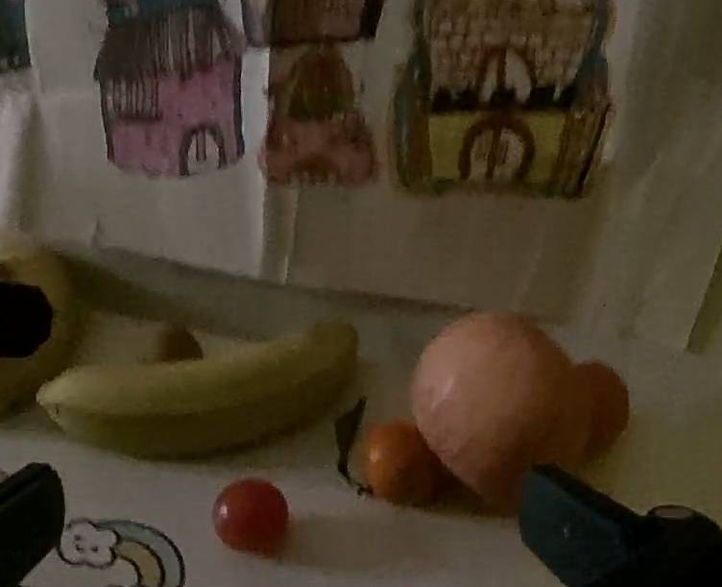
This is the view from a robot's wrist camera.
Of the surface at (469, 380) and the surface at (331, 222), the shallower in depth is the surface at (469, 380).
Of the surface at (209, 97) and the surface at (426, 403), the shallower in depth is the surface at (426, 403).
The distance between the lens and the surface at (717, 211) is 255 mm.
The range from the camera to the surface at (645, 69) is 238 mm.
